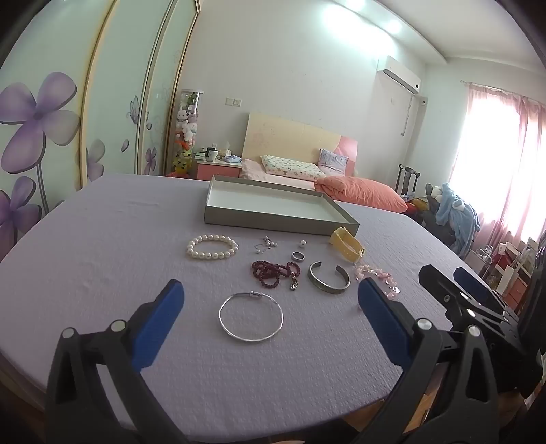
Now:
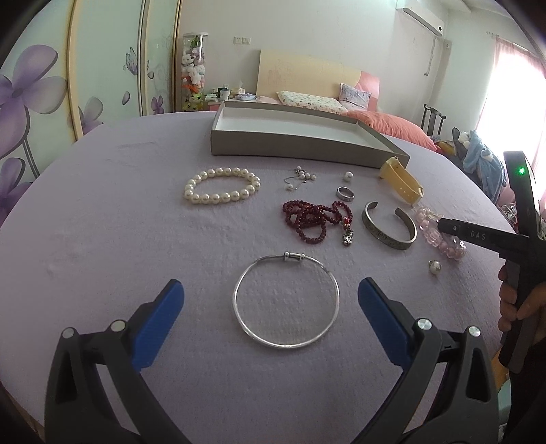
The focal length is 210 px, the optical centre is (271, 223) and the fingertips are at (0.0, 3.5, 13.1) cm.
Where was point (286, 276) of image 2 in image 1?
[250, 305]
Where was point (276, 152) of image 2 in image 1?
[251, 225]
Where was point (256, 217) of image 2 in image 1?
[233, 270]
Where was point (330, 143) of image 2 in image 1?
[294, 219]
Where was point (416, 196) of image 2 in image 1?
[356, 256]
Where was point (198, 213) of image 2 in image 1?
[196, 264]
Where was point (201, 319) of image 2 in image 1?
[199, 324]
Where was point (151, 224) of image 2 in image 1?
[164, 268]
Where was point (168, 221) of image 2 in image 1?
[175, 267]
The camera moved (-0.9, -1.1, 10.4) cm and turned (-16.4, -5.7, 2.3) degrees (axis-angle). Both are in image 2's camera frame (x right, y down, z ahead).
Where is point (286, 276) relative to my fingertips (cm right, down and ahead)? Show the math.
In image 1: (250, 305)
Lens distortion: too large to triangulate
Depth ~ 14.5 cm
Right of the camera = (x - centre x) * depth / focal length = (286 - 271) * 14.5 / 210 = 1.0 cm
Down from the camera = (y - centre y) * depth / focal length = (276 - 223) * 14.5 / 210 = 3.7 cm
From the fingertips = (right, down, depth) - fingertips = (1.0, 3.7, 14.5) - (0.0, 3.5, 13.1) = (1.0, 0.2, 1.4) cm
Between the fingers? maybe
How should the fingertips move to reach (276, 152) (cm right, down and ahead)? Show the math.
In image 1: (251, 225)
Lens distortion: too large to triangulate
Depth ~ 27.3 cm
Right of the camera ~ 0.7 cm
Down from the camera ~ -9.5 cm
From the fingertips = (right, down, depth) - fingertips = (0.7, -9.5, 27.3) - (0.0, 3.5, 13.1) = (0.7, -13.0, 14.2) cm
Between the fingers? no
